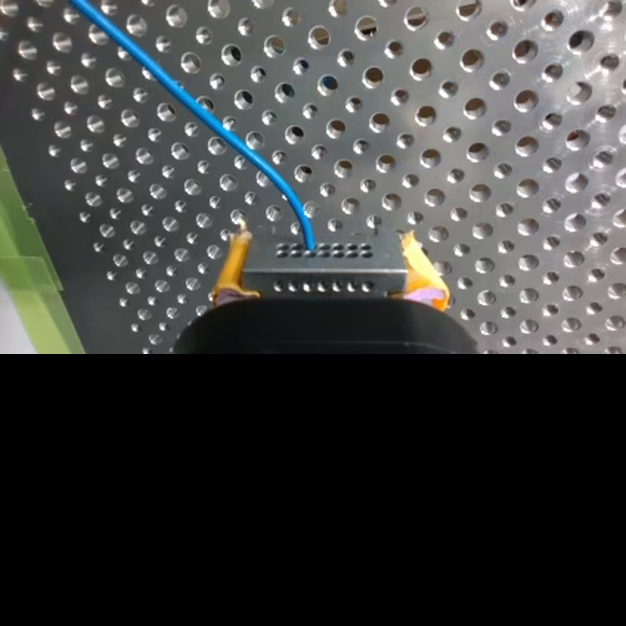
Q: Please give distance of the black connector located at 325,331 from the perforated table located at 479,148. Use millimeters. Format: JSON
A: {"estimate_mm": 152}
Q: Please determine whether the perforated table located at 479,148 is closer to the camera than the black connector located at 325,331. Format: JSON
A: {"estimate": false}
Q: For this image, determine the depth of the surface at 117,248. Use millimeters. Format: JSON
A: {"estimate_mm": 258}
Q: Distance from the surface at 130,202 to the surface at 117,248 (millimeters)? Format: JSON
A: {"estimate_mm": 34}
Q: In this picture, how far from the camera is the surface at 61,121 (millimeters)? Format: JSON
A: {"estimate_mm": 228}
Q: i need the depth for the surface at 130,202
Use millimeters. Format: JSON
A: {"estimate_mm": 242}
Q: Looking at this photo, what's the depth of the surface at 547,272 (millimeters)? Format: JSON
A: {"estimate_mm": 218}
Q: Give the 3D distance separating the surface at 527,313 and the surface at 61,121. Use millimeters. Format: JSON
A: {"estimate_mm": 259}
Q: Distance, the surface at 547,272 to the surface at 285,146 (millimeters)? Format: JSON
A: {"estimate_mm": 141}
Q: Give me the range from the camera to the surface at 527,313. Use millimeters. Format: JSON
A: {"estimate_mm": 230}
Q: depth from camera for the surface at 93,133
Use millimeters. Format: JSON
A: {"estimate_mm": 228}
